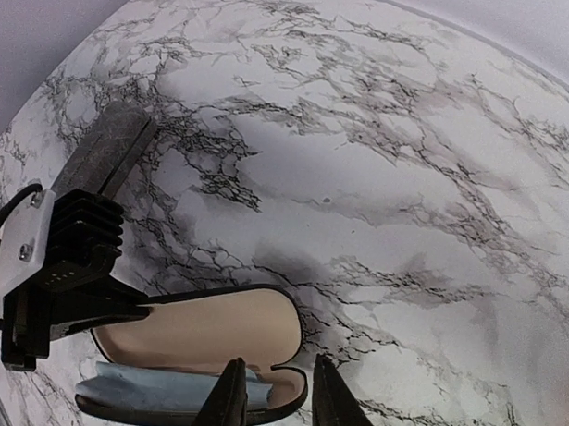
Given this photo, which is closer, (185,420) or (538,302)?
(185,420)

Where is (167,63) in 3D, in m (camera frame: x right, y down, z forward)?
(-0.154, -0.199, 0.373)

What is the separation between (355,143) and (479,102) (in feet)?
0.46

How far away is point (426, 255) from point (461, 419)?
0.13 m

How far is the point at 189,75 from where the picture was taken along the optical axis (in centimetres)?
35.2

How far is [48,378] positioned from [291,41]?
1.525 ft

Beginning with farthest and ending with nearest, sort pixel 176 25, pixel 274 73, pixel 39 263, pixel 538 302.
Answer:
pixel 176 25 > pixel 274 73 > pixel 538 302 > pixel 39 263

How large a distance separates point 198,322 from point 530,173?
0.989ft

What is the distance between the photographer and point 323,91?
0.987ft

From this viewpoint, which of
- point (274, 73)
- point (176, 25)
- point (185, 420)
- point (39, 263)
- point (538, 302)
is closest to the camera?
point (39, 263)

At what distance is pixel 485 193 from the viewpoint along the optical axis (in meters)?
0.23

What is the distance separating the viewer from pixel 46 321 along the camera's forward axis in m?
0.13

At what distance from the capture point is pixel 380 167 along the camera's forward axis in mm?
258

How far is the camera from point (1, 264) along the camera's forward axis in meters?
0.11

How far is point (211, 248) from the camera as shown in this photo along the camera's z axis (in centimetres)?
25.9

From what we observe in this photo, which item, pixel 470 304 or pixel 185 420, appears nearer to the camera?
pixel 185 420

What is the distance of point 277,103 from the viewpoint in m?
0.30

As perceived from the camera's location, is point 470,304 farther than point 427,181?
No

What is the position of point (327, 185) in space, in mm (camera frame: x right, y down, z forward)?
(35, -23, 261)

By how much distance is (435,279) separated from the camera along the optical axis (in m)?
0.21

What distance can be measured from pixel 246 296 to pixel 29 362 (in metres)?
0.14

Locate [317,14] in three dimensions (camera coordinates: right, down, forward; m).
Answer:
(0.044, -0.255, 0.355)

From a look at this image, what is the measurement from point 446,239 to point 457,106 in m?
0.14
